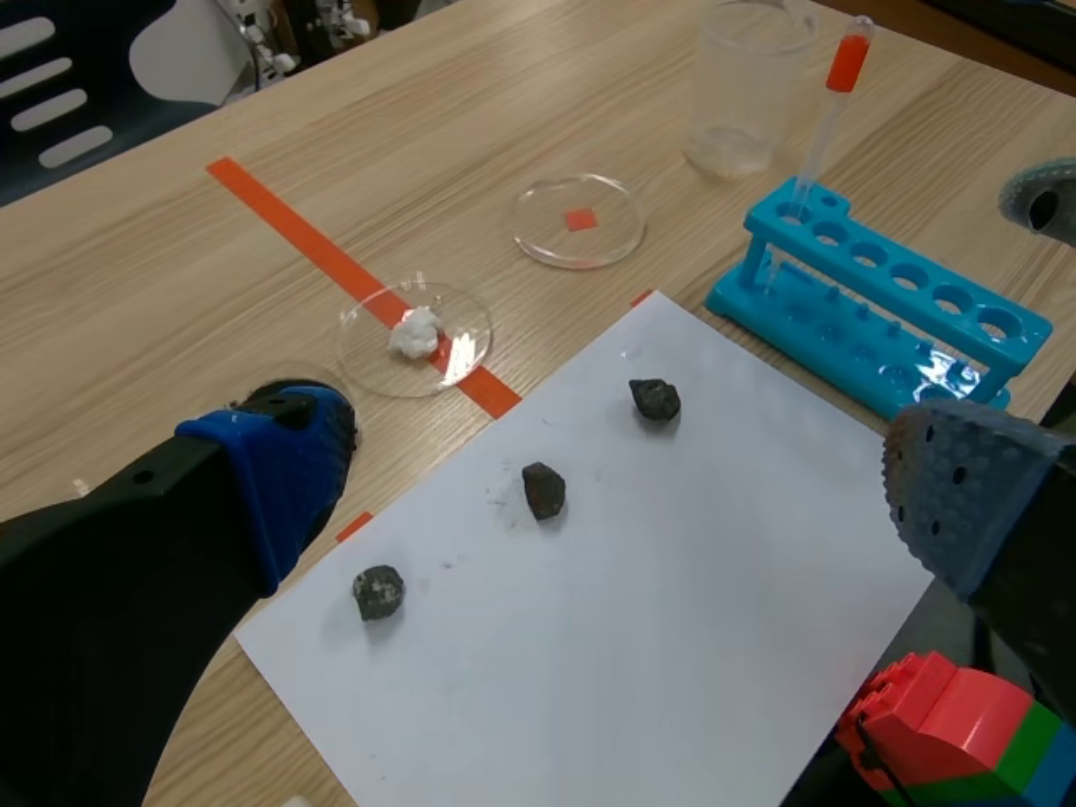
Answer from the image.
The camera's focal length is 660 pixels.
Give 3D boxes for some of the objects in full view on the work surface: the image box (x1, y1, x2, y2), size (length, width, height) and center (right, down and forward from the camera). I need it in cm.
blue test tube rack: [706, 180, 1052, 419], [15.1, 8.8, 7.4], [17.7, -5.7, 35.5] cm

